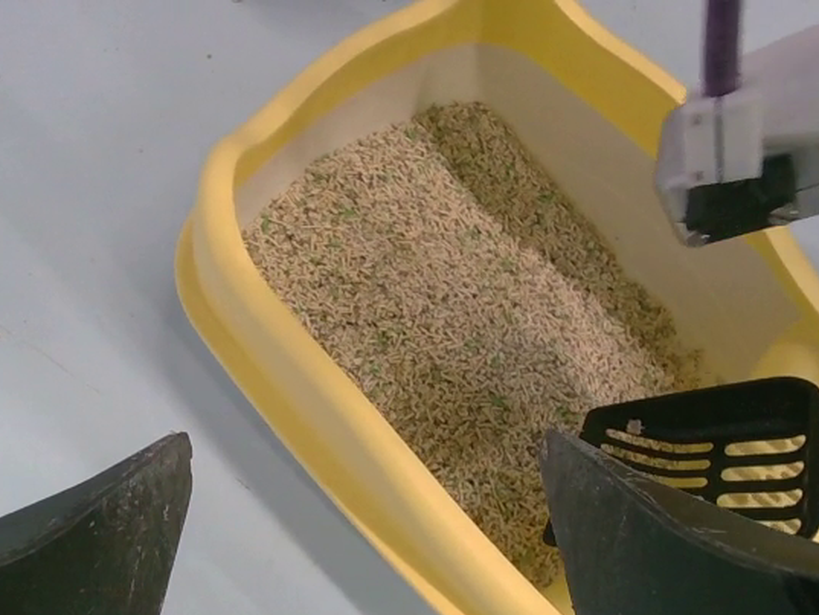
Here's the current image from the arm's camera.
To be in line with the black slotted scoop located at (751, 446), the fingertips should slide 19 centimeters to the right.
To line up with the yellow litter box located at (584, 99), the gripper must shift right.
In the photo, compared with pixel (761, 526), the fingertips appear higher.
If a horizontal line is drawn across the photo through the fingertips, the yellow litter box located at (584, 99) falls above it.
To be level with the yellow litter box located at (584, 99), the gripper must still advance 27 centimeters.
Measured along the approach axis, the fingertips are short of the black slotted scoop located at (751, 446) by 7 centimeters.
